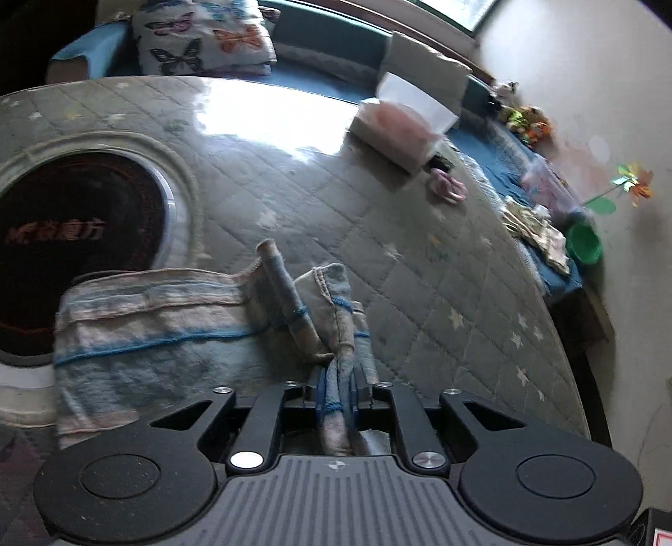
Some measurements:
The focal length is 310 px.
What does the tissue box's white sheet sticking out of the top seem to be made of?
It seems to be made of thin tissue paper.

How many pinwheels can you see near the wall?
One

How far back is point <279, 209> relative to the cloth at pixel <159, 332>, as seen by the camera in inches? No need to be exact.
5

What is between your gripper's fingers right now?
A blue and beige striped cloth

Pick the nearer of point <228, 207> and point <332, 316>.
point <332, 316>

